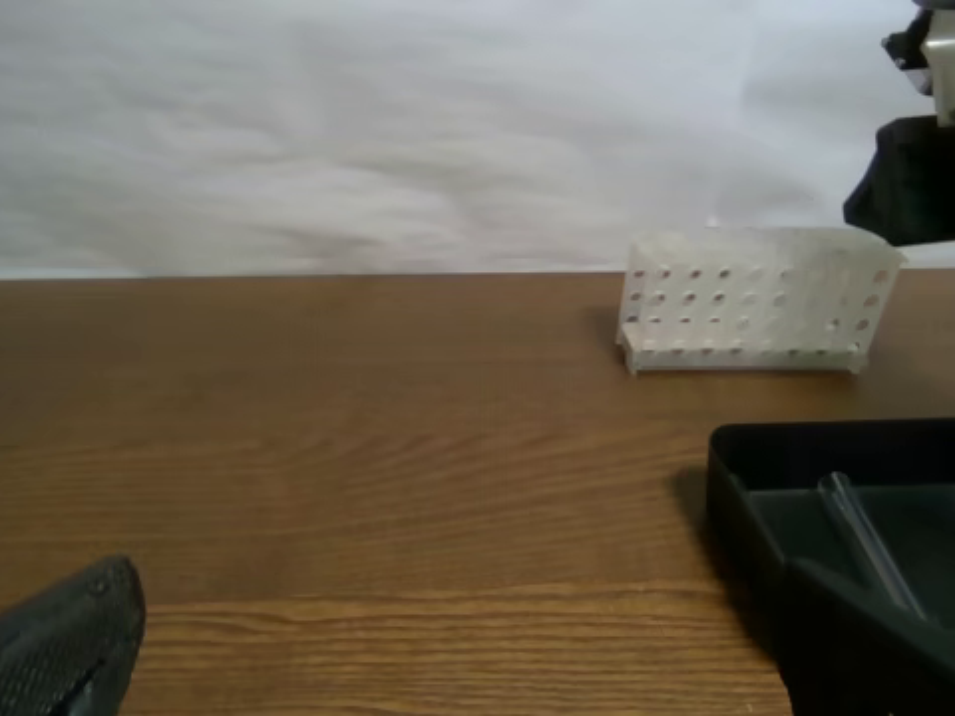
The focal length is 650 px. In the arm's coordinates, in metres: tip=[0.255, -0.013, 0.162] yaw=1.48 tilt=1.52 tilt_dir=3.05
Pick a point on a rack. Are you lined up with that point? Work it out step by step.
Rack: pixel (755, 301)
Going straight down, the gripper lands: below the picture
Offset right in the picture ≈ 0.205 m
Offset up in the picture ≈ 0.359 m
Picture right, in the arm's axes = (cos(yaw), sin(yaw)) = (cos(1.48), sin(1.48)) = (0.091, 0.996)
Picture up, in the arm's axes = (-sin(yaw), cos(yaw)) = (-0.996, 0.091)
Move = offset right × picture right + offset up × picture up = 0.205 × (0.091, 0.996) + 0.359 × (-0.996, 0.091) = (-0.339, 0.237) m
Target = tip + move = (0.255, -0.013) + (-0.339, 0.237) = (-0.084, 0.224) m
Length of the move = √((-0.339)² + 0.237²) = 0.414 m
Lined up (within 0.02 m)? 0.414 ≥ 0.02, so no
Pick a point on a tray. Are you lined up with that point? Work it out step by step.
Tray: pixel (882, 456)
Going straight down, the gripper lands: below the picture
Offset right in the picture ≈ 0.235 m
Offset up in the picture ≈ 0.226 m
Picture right, in the arm's axes = (cos(yaw), sin(yaw)) = (cos(1.48), sin(1.48)) = (0.091, 0.996)
Picture up, in the arm's axes = (-sin(yaw), cos(yaw)) = (-0.996, 0.091)
Move = offset right × picture right + offset up × picture up = 0.235 × (0.091, 0.996) + 0.226 × (-0.996, 0.091) = (-0.204, 0.255) m
Target = tip + move = (0.255, -0.013) + (-0.204, 0.255) = (0.051, 0.242) m
Length of the move = √((-0.204)² + 0.255²) = 0.327 m
Lined up (within 0.02 m)? 0.327 ≥ 0.02, so no
